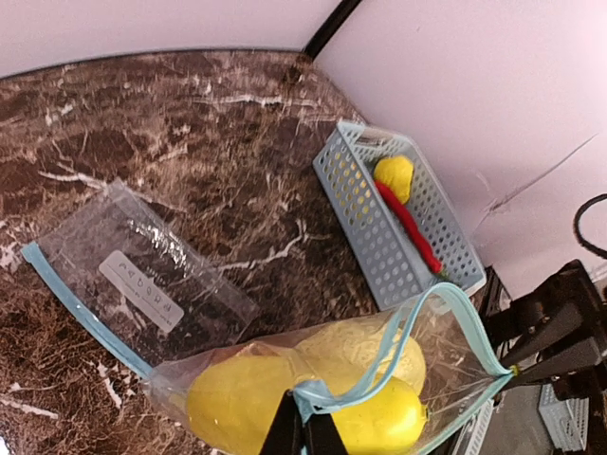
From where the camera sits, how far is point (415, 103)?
2.281 ft

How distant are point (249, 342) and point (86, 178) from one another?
0.235 m

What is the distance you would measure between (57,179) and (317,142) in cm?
40.0

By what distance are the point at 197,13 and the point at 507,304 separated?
0.899 m

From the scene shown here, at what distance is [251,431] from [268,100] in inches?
20.10

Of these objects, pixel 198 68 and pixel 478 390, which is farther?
pixel 198 68

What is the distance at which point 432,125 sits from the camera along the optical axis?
69.3cm

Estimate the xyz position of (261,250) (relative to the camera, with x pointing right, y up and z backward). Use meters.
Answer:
(-0.038, -0.025, -0.367)

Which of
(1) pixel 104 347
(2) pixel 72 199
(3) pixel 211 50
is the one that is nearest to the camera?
(1) pixel 104 347

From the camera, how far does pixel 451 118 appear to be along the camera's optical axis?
655 mm

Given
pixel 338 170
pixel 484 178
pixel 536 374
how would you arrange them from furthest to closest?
1. pixel 484 178
2. pixel 338 170
3. pixel 536 374

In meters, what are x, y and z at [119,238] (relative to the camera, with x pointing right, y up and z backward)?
(-0.167, -0.009, -0.280)

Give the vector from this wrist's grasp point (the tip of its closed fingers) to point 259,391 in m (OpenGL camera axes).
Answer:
(-0.018, -0.016, -0.036)

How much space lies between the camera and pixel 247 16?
1.741 feet

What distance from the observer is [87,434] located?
0.600ft

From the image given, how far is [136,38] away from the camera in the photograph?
410 mm

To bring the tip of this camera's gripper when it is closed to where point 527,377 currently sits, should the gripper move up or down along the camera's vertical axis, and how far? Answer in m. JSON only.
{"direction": "down", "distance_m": 0.044}

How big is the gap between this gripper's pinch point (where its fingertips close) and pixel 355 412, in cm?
3.4

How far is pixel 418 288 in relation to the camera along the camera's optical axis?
36.3cm

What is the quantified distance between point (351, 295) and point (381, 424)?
30.2 cm

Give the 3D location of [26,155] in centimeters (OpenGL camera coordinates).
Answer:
(-28.1, 7.6, -25.3)

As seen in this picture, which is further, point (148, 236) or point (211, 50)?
point (211, 50)

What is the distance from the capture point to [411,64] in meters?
0.661

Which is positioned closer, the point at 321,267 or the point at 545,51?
the point at 321,267

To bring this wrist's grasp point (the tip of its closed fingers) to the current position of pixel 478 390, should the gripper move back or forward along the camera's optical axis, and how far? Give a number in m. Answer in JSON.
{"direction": "forward", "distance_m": 0.072}

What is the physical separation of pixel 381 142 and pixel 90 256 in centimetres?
46.5

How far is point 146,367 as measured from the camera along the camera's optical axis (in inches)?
9.27
